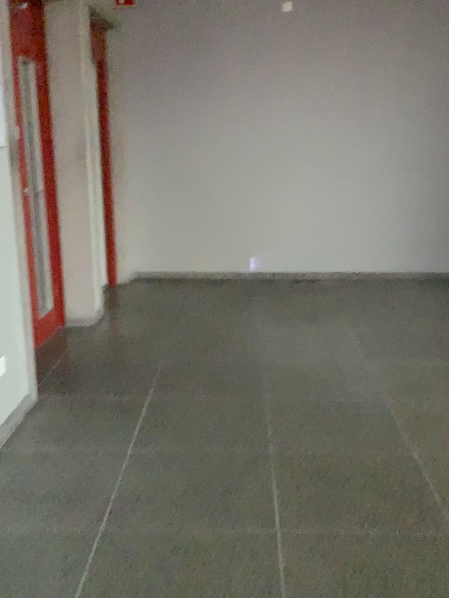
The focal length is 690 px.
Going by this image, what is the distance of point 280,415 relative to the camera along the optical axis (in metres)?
3.76

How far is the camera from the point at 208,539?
103 inches

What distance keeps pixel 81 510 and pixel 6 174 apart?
1.76 meters

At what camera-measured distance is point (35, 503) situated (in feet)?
9.39

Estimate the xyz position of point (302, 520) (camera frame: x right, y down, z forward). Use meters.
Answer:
(0.31, 0.89, 2.74)

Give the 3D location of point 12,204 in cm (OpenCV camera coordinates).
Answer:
(-112, -50, 368)

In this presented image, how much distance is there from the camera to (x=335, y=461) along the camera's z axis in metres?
3.24

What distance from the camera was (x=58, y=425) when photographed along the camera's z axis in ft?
11.9

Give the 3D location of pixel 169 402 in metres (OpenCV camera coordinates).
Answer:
(-0.31, 0.59, 3.94)

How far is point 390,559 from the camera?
2.49 m

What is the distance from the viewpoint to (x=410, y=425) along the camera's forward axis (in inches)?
143

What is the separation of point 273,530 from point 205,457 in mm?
684

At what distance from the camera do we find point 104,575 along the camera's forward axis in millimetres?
2396

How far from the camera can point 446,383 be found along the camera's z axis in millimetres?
4275
